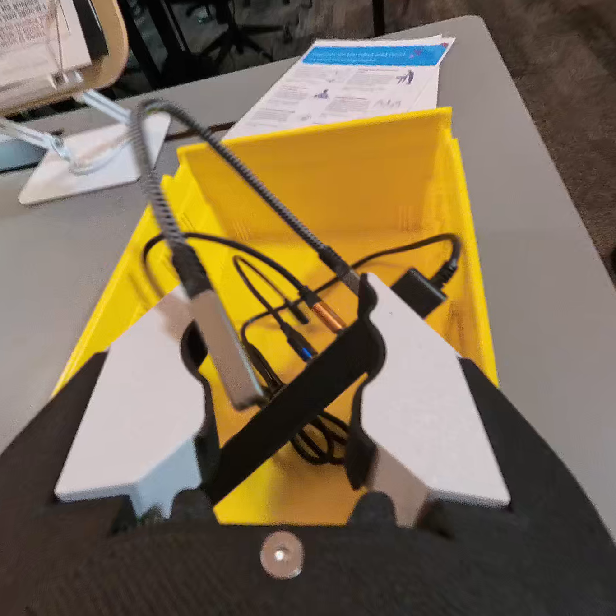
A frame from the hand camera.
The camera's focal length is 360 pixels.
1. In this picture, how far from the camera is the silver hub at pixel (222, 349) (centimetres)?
8.9 cm, roughly.
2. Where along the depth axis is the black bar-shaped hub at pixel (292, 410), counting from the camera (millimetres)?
Roughly 133 mm.
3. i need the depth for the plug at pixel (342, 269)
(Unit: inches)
Depth: 7.2 in.
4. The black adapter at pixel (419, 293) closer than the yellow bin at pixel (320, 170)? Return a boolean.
True
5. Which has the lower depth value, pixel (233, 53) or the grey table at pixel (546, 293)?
It looks like the grey table at pixel (546, 293) is nearer.
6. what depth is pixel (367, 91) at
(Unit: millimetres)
Depth: 473 mm.
